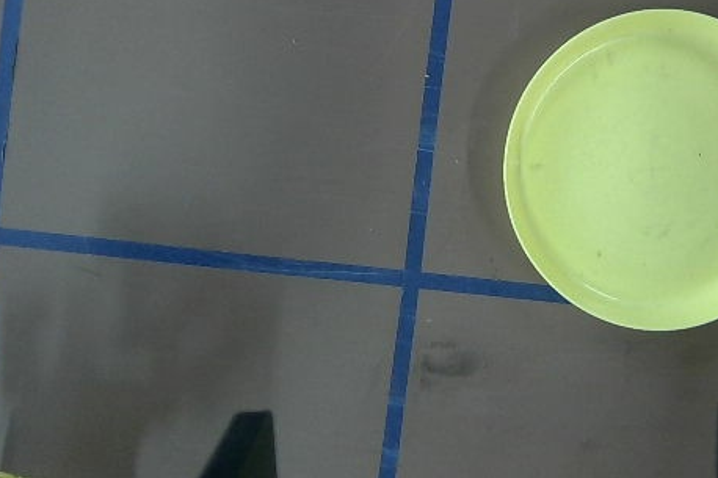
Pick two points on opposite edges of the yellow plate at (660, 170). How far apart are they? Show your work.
True size ≈ 18.4 cm
Edges: (660, 10), (660, 328)
Apparent size = 328 − 10 = 318 px
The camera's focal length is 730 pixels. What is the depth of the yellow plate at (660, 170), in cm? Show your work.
Depth = focal length × true size ÷ apparent size = 730 × 18.4 ÷ 318 = 42.2 cm
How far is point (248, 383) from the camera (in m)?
0.422
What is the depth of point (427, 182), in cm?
42.4
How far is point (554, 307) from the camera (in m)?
0.431
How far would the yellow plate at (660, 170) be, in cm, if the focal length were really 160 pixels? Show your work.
Depth = focal length × true size ÷ apparent size = 160 × 18.4 ÷ 318 = 9.3 cm
